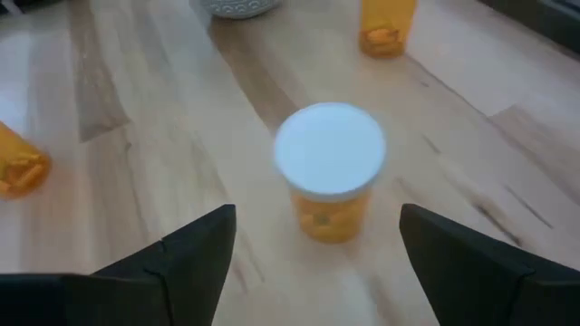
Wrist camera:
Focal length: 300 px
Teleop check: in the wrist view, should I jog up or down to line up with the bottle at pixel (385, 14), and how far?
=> In the wrist camera image, the vertical offset of the bottle at pixel (385, 14) from the gripper's pointing line is 8.4 centimeters up.
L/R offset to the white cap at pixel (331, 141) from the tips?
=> For the fingers to line up with the white cap at pixel (331, 141), the hand should shift 0.5 centimeters to the right.
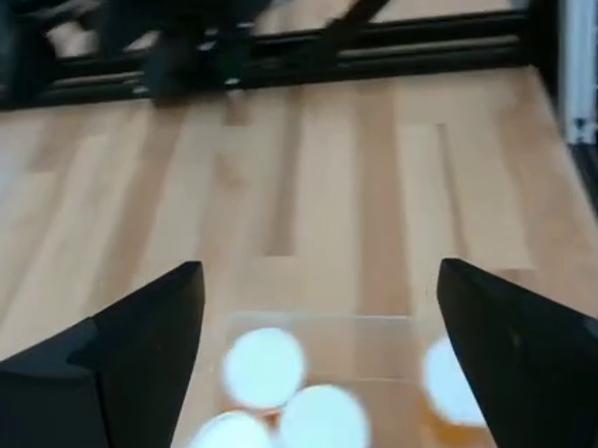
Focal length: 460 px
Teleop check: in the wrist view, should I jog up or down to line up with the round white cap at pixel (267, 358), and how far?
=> In the wrist camera image, the vertical offset of the round white cap at pixel (267, 358) from the gripper's pointing line is 11.1 centimeters down.
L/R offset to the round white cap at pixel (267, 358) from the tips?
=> For the fingers to line up with the round white cap at pixel (267, 358), the hand should shift 2.0 centimeters to the left.
